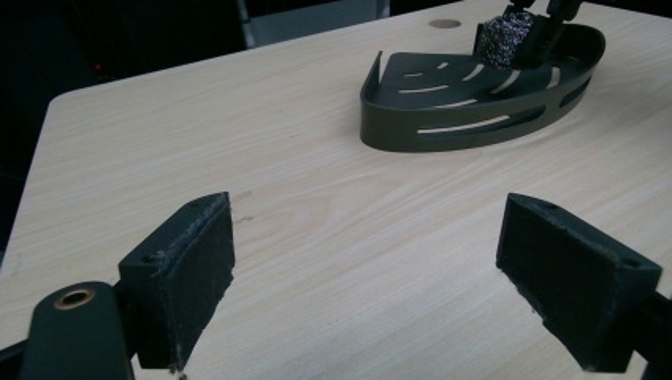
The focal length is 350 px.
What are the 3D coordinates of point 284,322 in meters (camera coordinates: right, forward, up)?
(-0.029, 0.190, -0.073)

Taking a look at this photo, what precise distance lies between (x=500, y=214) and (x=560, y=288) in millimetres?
168

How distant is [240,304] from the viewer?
0.20m

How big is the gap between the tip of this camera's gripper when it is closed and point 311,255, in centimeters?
11.6

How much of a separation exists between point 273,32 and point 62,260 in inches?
55.05

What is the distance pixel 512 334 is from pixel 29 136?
1425mm

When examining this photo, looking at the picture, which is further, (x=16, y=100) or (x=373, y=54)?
(x=16, y=100)

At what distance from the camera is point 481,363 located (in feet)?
0.55

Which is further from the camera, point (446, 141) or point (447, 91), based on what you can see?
point (447, 91)

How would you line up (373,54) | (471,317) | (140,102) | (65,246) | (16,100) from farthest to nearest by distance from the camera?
(16,100) → (373,54) → (140,102) → (65,246) → (471,317)

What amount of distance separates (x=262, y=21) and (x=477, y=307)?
4.913ft

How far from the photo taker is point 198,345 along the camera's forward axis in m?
0.18

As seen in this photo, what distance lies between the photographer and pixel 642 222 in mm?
222

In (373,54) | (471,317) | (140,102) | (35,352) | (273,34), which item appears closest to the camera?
(35,352)

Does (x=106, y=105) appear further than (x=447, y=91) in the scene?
Yes

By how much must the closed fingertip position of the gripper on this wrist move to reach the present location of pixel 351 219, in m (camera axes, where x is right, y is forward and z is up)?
(0.001, 0.130, -0.013)

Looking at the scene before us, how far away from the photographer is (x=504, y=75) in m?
0.39

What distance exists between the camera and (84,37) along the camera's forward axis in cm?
111.0

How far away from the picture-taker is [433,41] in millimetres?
471

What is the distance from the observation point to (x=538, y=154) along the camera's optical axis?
28.1 centimetres

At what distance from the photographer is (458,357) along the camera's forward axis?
0.17 m

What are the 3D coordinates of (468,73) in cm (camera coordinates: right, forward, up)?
(15.2, 39.5, 13.5)

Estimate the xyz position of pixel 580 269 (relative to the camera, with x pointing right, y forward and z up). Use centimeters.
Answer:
(5.3, 7.3, -1.7)

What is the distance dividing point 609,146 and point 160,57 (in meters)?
1.38

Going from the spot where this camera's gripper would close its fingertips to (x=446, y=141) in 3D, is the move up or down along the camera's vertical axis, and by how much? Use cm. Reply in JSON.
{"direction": "up", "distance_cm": 4.8}

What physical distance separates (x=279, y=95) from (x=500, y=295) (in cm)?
29.9

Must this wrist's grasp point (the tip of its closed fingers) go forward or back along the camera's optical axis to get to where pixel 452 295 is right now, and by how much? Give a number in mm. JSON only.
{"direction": "forward", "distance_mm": 81}
